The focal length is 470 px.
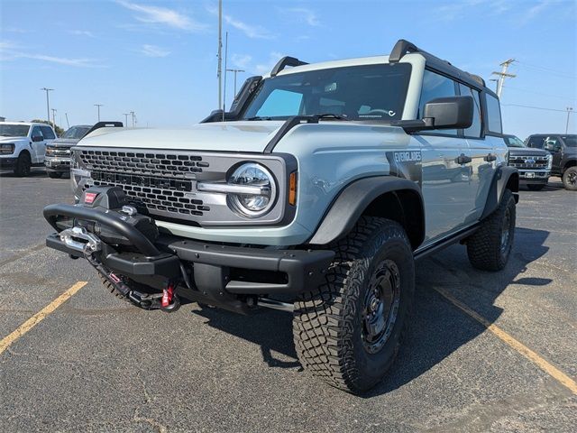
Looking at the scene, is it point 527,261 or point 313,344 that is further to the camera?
point 527,261

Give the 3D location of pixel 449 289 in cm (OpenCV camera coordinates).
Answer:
(158, 71, 466)

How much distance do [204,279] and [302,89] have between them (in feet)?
7.22

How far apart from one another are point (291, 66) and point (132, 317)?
2649mm

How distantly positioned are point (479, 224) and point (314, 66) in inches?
93.7

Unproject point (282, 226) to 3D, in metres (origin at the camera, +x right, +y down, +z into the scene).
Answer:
(-0.03, 0.05, 2.21)

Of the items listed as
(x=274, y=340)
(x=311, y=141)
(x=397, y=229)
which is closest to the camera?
(x=311, y=141)

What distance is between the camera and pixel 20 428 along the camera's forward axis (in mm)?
2311

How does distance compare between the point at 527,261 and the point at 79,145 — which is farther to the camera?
the point at 527,261

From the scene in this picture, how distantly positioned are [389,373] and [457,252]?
379 centimetres

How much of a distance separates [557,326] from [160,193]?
3.25 m

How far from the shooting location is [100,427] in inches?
92.0

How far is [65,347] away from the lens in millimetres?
3172

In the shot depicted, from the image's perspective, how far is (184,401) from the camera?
2.58 m

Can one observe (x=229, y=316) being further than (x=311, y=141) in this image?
Yes

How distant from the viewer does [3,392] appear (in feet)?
8.58

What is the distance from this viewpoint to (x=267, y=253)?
7.18ft

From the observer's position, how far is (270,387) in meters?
2.74

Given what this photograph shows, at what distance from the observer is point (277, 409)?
2521 mm

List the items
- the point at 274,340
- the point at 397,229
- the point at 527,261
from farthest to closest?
the point at 527,261 → the point at 274,340 → the point at 397,229

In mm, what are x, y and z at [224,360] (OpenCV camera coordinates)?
(-416, 929, 3066)

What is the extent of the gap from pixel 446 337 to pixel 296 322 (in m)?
1.51

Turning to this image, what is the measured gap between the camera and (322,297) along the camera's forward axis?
2.44m
